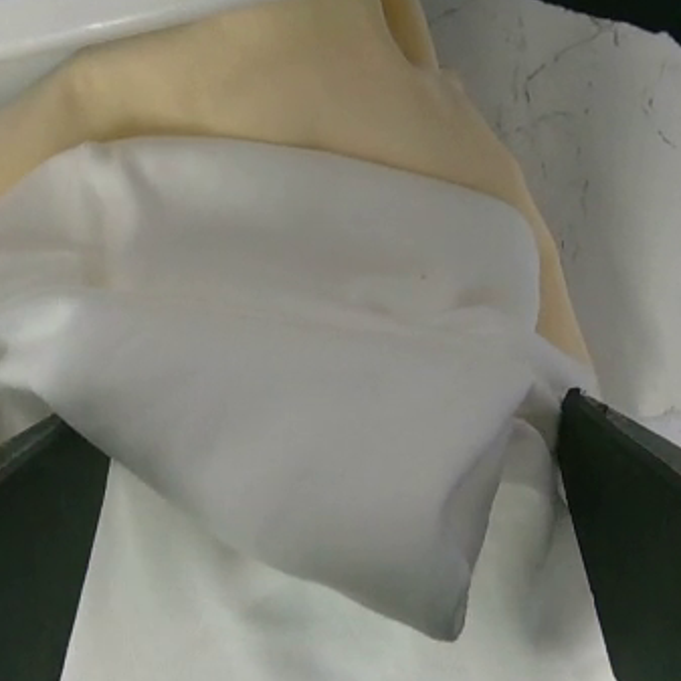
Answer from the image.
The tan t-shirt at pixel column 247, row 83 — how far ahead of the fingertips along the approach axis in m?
0.046

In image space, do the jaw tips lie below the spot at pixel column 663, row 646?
no

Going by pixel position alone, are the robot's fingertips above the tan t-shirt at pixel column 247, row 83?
no

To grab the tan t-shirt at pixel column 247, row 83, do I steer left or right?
left

